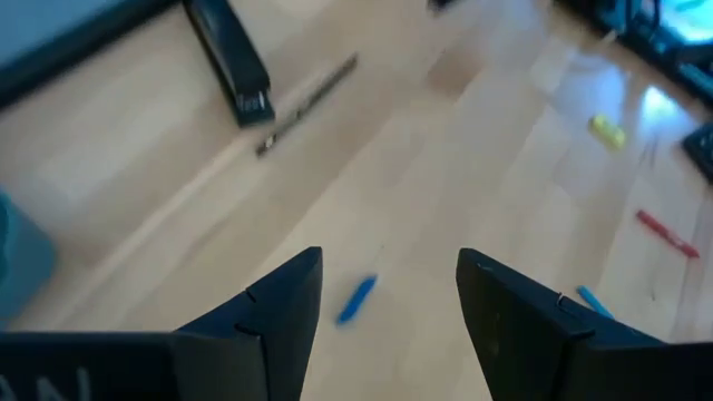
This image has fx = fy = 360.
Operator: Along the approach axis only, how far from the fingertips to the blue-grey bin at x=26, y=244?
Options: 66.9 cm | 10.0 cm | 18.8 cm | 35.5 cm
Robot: 10.0 cm
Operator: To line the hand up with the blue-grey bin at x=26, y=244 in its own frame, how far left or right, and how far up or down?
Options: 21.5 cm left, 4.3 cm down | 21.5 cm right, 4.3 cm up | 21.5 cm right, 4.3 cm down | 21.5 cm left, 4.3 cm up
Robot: 21.5 cm left, 4.3 cm down
